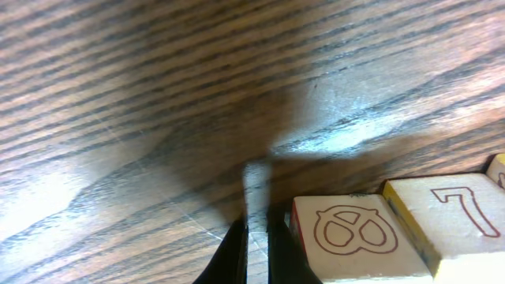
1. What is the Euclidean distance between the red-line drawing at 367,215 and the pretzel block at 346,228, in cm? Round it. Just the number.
1
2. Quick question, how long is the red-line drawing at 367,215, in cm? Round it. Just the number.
2
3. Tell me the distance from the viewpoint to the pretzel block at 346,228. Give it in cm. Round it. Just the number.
8
